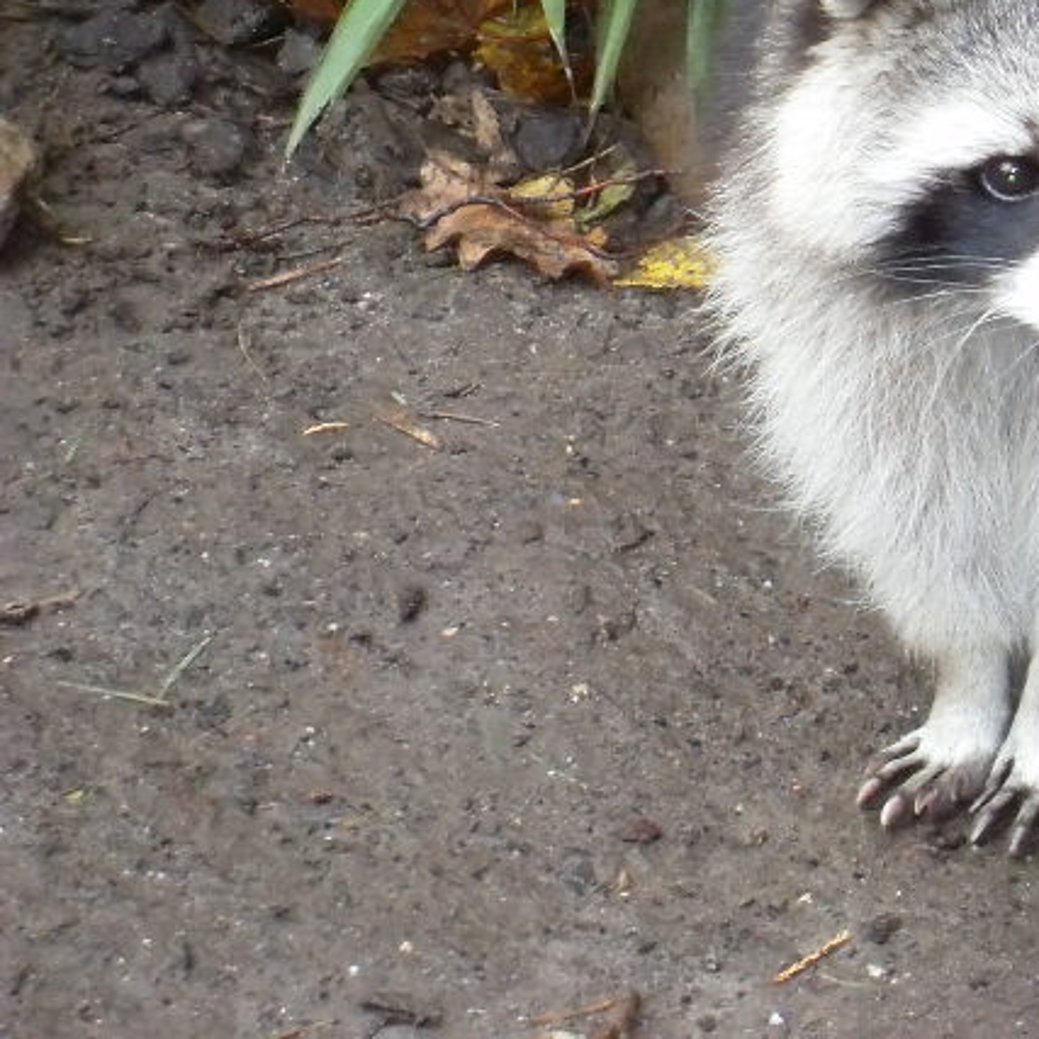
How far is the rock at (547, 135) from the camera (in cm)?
257.1
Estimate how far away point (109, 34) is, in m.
2.603
